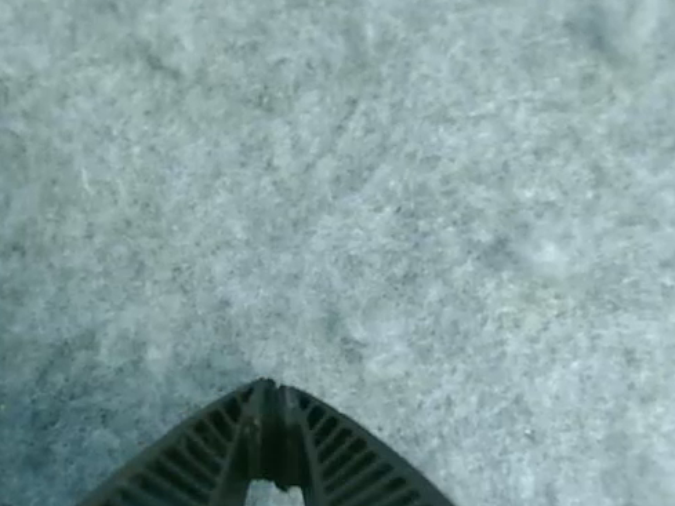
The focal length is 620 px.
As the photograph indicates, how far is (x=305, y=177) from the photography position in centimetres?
14.5

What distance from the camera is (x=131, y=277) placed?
14.0cm

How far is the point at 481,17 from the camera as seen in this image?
0.152 metres

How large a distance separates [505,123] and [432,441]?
2.93 inches

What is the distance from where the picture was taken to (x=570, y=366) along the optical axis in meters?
0.136

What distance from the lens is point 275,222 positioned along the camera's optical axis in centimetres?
14.3

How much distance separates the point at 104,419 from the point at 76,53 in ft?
0.287

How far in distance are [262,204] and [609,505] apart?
98 mm

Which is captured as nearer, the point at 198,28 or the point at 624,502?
the point at 624,502

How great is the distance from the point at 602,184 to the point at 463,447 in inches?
2.64

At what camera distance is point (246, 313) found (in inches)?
5.45

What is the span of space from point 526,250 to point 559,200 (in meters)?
0.014

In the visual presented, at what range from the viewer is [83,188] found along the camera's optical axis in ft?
0.473

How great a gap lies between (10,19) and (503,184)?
125 mm

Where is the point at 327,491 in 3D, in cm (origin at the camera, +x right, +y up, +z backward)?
(-0.1, -3.7, -9.4)

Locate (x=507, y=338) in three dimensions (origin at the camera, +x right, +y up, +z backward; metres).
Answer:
(0.037, -0.019, -0.137)

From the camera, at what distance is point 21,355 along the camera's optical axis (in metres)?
0.136

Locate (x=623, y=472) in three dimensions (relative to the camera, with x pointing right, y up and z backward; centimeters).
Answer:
(6.0, -4.6, -13.1)

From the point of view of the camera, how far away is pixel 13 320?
13.8cm
